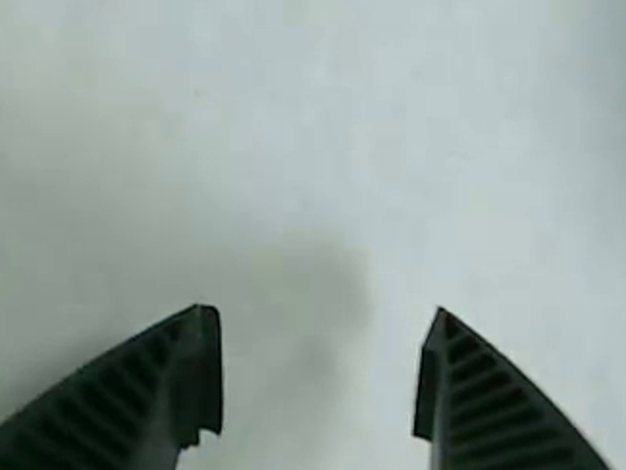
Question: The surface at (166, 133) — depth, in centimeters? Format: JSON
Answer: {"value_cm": 13.1}

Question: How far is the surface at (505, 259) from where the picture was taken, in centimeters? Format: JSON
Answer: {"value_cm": 14.0}

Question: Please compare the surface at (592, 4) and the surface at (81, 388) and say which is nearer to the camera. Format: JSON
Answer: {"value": "surface at (81, 388)"}

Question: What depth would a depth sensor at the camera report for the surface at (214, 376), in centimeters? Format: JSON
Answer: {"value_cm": 12.0}

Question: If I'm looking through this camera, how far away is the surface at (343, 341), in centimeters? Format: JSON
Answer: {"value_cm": 13.5}

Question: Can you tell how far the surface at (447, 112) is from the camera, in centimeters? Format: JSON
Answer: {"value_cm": 13.9}

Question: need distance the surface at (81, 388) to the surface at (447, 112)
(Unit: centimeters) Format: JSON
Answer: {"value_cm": 7.2}

